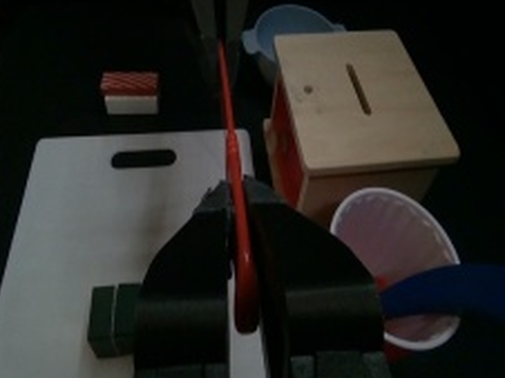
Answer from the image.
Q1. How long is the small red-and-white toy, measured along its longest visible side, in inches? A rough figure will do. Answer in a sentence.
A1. In real life, the small red-and-white toy is about 3 inches long.

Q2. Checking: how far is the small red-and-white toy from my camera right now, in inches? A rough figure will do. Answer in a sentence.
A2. The camera sees the small red-and-white toy at a depth of 18 inches.

